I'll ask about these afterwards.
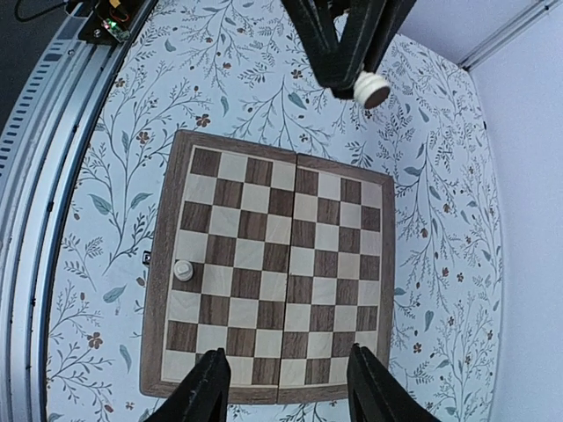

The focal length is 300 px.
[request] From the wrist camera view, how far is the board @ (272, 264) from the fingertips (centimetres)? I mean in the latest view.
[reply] 21.7 cm
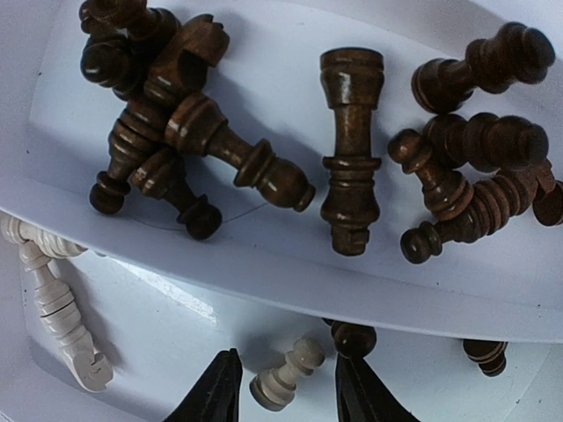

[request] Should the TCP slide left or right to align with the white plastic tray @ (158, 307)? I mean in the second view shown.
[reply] Left
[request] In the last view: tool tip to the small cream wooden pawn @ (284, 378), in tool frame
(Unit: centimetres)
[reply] Left 0.1 cm, down 0.4 cm, back 0.5 cm
